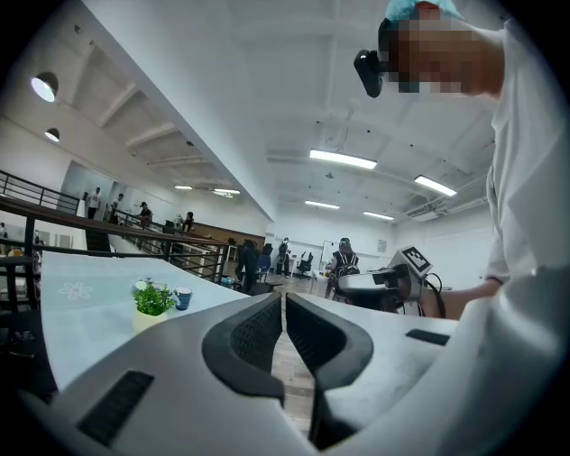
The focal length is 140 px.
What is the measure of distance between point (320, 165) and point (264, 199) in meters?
1.93

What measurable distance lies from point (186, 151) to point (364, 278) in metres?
5.54

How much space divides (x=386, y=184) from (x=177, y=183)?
8567 mm

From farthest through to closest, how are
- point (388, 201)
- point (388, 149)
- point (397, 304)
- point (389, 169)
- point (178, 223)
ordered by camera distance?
1. point (178, 223)
2. point (388, 201)
3. point (389, 169)
4. point (388, 149)
5. point (397, 304)

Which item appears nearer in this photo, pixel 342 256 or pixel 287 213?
pixel 342 256

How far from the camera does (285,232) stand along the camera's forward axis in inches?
234.81

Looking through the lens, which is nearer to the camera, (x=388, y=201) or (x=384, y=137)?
(x=384, y=137)

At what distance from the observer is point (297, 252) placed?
5.82m

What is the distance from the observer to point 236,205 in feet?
19.50

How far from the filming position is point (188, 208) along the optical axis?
594.5 cm

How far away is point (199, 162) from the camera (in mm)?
4139

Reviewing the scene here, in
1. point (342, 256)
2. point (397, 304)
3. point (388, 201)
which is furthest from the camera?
point (388, 201)

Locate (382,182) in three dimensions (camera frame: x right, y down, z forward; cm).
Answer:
(301.2, -139.8, 356.9)

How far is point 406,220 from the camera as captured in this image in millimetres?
4982

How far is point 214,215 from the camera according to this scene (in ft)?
19.39

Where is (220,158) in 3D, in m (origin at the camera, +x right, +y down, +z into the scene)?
(-0.953, -1.037, 1.777)

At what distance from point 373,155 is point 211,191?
625.3cm

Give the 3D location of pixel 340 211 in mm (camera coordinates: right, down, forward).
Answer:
(2497, -750, 5873)

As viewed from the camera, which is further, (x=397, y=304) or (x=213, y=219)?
(x=213, y=219)

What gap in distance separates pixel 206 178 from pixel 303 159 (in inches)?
172.08

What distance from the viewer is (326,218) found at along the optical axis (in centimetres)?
589.0

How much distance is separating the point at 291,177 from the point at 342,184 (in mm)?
1701

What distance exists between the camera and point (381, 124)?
1.95 m
